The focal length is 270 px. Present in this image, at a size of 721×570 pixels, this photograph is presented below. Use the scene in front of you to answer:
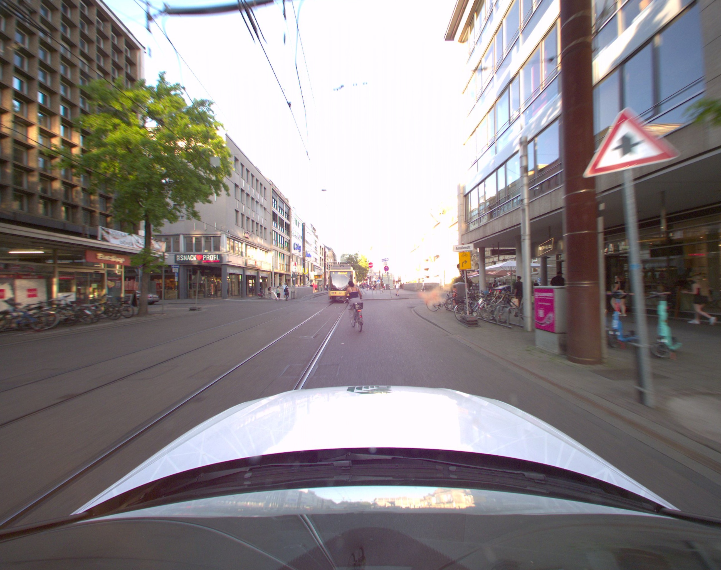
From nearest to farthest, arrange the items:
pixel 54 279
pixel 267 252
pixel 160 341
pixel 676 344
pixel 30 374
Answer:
pixel 30 374 < pixel 676 344 < pixel 160 341 < pixel 54 279 < pixel 267 252

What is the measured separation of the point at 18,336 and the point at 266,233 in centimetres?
3726

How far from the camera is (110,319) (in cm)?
1190

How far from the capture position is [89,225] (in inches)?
593

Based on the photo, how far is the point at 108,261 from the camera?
1505 centimetres

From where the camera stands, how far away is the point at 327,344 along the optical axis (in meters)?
7.31

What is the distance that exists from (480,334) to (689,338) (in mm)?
4560

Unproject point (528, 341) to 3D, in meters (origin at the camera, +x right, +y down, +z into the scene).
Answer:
(4.20, 1.48, 6.94)

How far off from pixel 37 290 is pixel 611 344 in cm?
2241

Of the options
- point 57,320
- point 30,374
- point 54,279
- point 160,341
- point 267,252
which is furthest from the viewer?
point 267,252

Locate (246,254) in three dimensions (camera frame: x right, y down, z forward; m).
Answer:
(-16.17, -3.88, 36.59)

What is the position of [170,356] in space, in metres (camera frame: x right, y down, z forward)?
(-4.42, 1.63, 6.12)

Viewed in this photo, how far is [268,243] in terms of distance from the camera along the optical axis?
4458 cm

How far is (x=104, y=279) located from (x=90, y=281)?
730 mm

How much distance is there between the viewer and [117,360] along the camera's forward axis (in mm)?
5873

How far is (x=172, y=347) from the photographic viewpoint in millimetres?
7032

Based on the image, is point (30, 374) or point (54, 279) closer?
point (30, 374)

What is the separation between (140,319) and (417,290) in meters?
39.2

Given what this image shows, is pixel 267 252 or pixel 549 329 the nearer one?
pixel 549 329

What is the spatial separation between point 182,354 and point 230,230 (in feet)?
94.1

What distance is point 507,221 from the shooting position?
41.1 ft

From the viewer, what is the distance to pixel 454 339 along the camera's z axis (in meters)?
7.67

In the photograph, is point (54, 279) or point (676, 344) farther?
point (54, 279)
